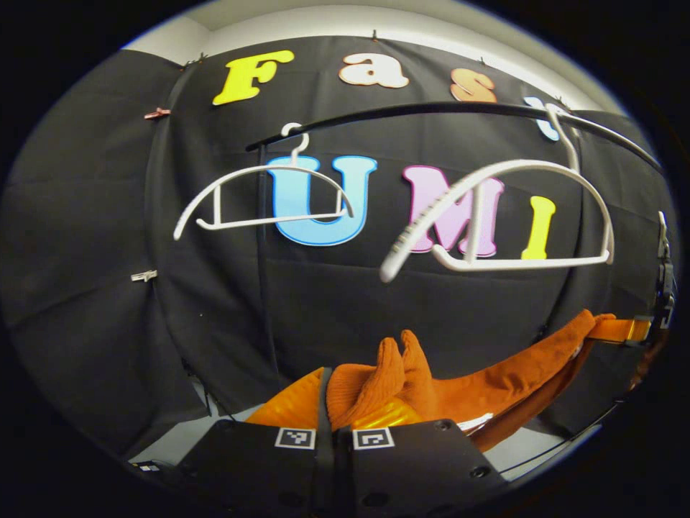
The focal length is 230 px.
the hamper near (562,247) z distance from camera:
hamper not found
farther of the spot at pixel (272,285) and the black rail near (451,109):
the spot at pixel (272,285)
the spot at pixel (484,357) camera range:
686 millimetres
